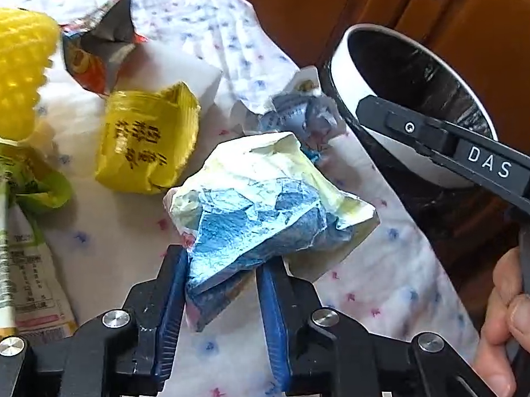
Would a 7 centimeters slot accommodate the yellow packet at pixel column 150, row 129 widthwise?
yes

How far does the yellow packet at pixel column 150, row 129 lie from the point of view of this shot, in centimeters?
16.3 centimeters from the camera.

